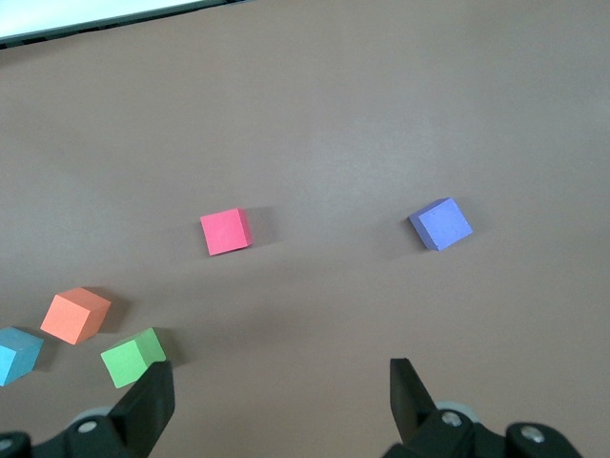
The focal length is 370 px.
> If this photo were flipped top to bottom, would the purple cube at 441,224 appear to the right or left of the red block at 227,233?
Right.
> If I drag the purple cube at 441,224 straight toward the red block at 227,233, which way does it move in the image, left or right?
Left.
